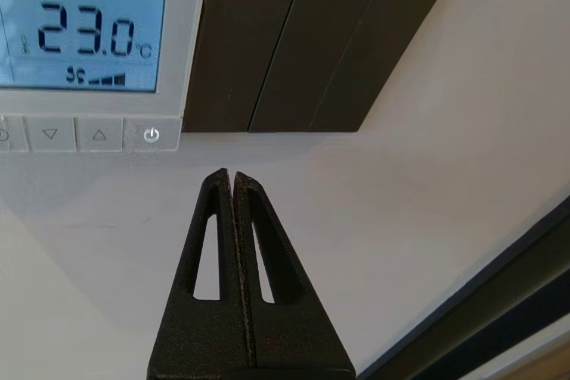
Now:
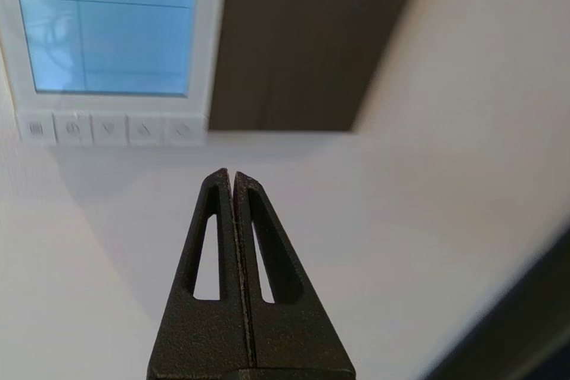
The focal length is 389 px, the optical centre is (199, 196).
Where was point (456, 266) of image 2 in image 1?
[441, 266]
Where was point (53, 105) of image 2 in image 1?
out of view
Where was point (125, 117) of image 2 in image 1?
[73, 119]
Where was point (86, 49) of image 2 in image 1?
[9, 27]
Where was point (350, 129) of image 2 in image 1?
[358, 129]
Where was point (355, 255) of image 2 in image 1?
[342, 261]
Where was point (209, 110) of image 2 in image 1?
[185, 110]
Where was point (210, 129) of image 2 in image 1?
[185, 131]
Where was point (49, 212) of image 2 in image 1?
out of view
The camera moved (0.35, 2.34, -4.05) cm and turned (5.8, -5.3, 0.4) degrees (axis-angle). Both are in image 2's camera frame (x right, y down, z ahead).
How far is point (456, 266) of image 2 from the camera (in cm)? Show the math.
In image 1: (441, 266)
Lens distortion: small
Without the rotation = (441, 266) rotated by (-5.8, 5.3, -0.4) degrees = (502, 312)
Disparity in x = 502 - 456 = 46 px
Pixels from centre = 502 - 199 = 303 px
Depth = (focal length · move right - pixels from centre · move ahead) / disparity = (389 · 0.35 - 303 · (-4.05)) / 46 = (136.15 - (-1227.15)) / 46 = 1363.3 / 46 = 29.6 cm
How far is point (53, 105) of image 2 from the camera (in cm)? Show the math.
In image 1: out of view, so can't triangulate
Estimated depth ≈ 16.2 cm
